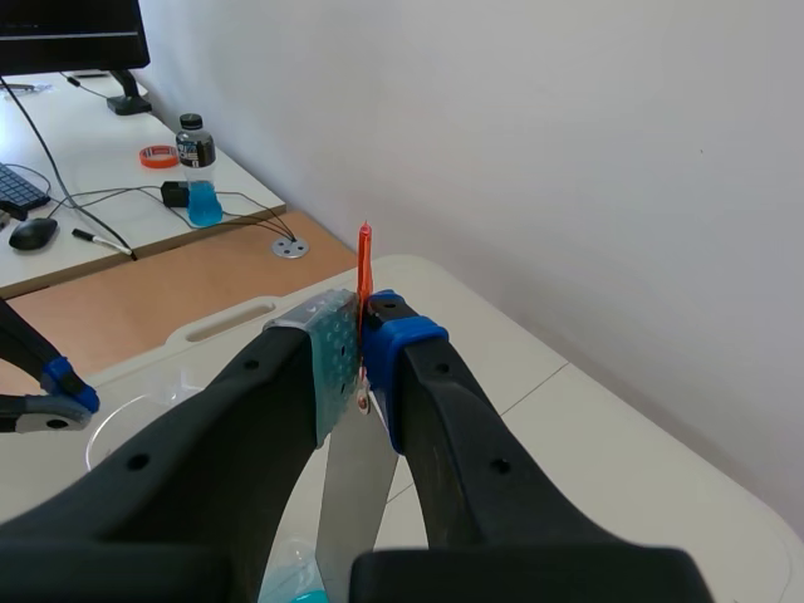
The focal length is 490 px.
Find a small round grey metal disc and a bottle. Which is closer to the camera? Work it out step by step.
Small round grey metal disc: pixel (283, 248), depth ≈ 103.8 cm
Bottle: pixel (194, 141), depth ≈ 92.3 cm
Comparison: 92.3 < 103.8
Closer to the camera: bottle
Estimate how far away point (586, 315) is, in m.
0.694
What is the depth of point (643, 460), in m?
0.476
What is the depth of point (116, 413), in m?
0.349
